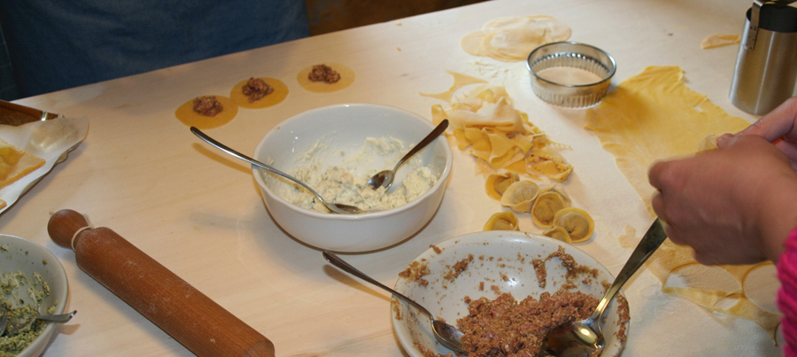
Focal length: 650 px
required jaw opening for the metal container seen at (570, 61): 11.6 cm
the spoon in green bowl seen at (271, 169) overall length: 20.1 cm
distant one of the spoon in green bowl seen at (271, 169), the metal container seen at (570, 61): The metal container
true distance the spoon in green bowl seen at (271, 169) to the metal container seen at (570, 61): 48.7 cm
